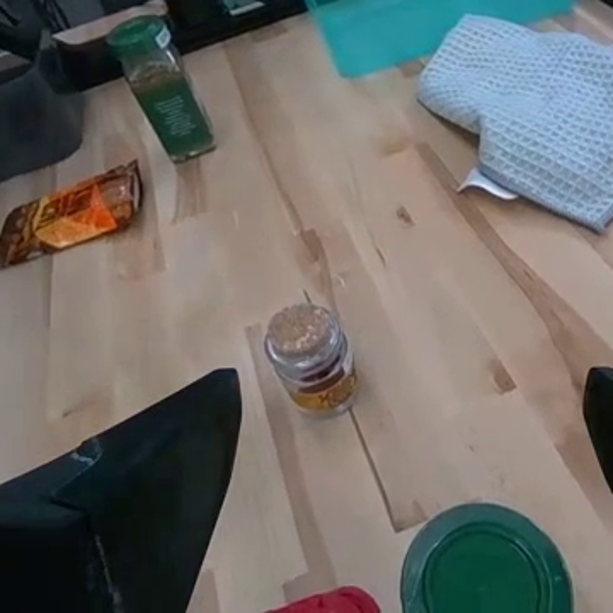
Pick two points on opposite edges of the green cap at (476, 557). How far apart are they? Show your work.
True span ≈ 4.2 cm
Endpoints: (404, 557), (562, 557)
Apparent span = 562 - 404 = 158 px
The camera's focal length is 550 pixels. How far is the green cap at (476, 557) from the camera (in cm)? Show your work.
Distance = focal length × true span / apparent span = 550 × 4.2 / 158 = 14.6 cm
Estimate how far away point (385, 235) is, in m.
0.38
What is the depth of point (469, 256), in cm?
35.9
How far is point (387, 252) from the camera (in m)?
0.37
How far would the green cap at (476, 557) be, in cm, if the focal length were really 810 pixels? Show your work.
Distance = focal length × true span / apparent span = 810 × 4.2 / 158 = 21.5 cm
